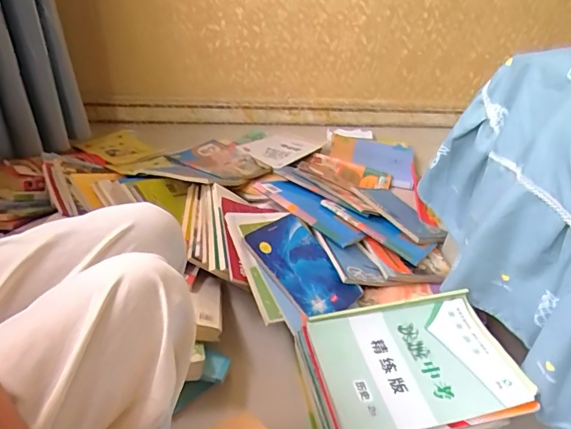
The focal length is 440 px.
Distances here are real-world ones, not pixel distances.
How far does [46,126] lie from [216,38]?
0.667 m

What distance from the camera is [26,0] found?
1.112 meters

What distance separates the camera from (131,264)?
1.330ft

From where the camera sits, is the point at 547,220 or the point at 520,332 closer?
the point at 547,220

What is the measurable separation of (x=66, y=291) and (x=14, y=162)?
0.888 m

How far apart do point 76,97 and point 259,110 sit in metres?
0.623

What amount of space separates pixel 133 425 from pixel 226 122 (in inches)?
55.60

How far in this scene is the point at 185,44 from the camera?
155.5 centimetres

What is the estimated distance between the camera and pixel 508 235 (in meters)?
0.710

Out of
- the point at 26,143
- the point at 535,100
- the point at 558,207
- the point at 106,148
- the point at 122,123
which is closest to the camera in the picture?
the point at 558,207

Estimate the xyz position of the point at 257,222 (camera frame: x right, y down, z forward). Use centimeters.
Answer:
(-5.8, 1.6, 91.8)

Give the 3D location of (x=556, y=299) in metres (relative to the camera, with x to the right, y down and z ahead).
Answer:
(0.398, 0.125, 0.645)

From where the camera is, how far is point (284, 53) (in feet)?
5.424

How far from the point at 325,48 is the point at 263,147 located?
500 mm

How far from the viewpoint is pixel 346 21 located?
1.731 metres

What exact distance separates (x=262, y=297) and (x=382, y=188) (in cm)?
65.4

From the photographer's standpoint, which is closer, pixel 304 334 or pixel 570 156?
pixel 570 156

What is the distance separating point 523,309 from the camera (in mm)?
727

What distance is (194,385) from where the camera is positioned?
705 millimetres

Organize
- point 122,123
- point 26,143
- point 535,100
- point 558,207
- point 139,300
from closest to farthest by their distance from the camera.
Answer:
point 139,300 < point 558,207 < point 535,100 < point 26,143 < point 122,123

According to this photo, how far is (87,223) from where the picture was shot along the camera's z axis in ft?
1.528

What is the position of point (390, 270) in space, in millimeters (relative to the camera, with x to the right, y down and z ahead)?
(227, 121, 951)
